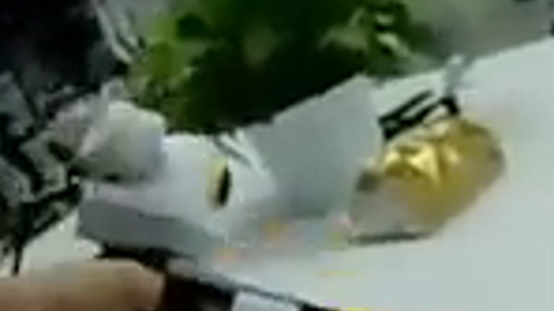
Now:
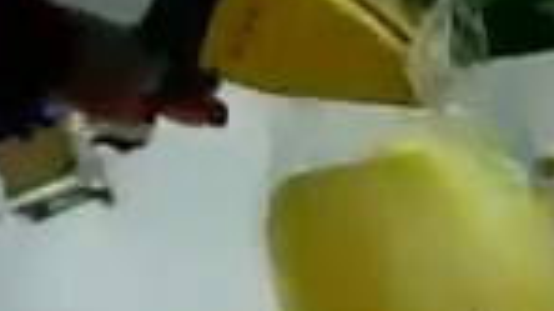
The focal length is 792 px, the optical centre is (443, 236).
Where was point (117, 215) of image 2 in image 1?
out of view
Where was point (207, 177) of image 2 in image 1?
out of view
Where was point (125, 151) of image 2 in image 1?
out of view
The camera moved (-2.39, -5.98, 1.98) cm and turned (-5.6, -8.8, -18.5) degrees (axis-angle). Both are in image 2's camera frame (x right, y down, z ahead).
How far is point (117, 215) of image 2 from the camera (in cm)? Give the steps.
Match in image 1: out of view, so can't triangulate
Estimated depth ~ 98.7 cm
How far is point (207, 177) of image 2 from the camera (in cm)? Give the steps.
Match in image 1: out of view, so can't triangulate
Estimated depth ~ 106.5 cm
